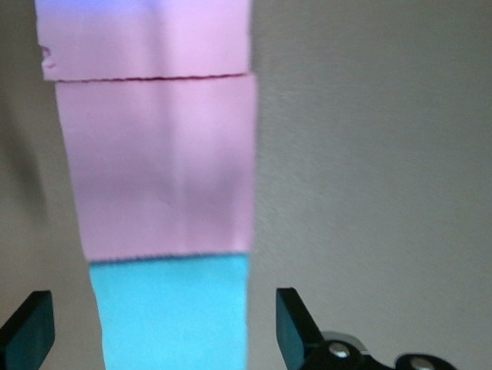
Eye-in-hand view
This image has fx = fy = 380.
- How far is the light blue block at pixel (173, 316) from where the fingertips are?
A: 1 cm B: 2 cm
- B
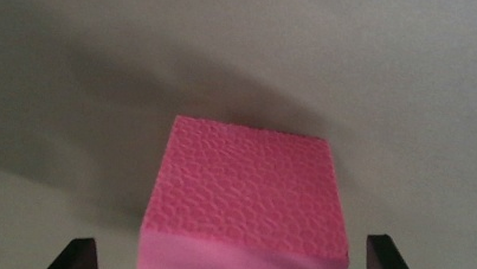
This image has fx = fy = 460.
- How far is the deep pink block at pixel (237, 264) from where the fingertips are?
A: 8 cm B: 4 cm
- B
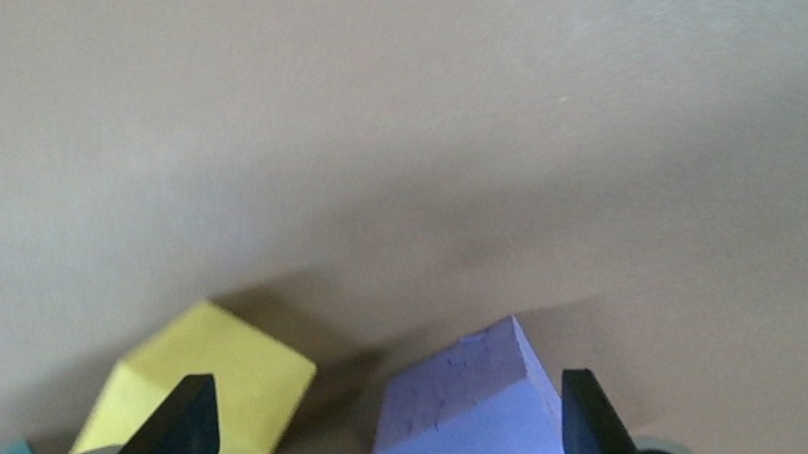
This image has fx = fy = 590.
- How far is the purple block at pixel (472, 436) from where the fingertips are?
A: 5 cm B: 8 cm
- A
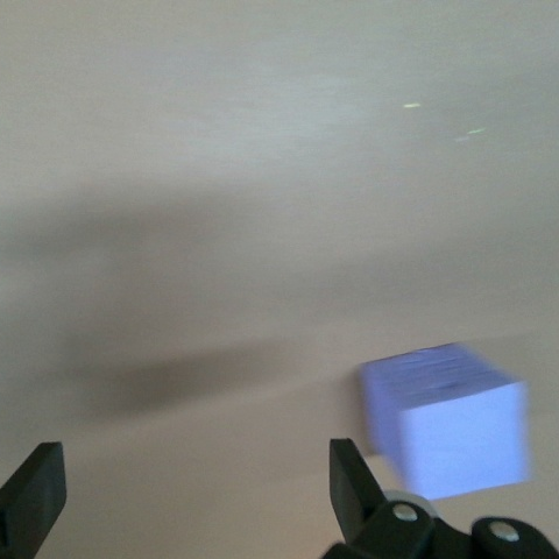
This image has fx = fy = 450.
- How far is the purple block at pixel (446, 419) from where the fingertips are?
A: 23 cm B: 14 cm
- B
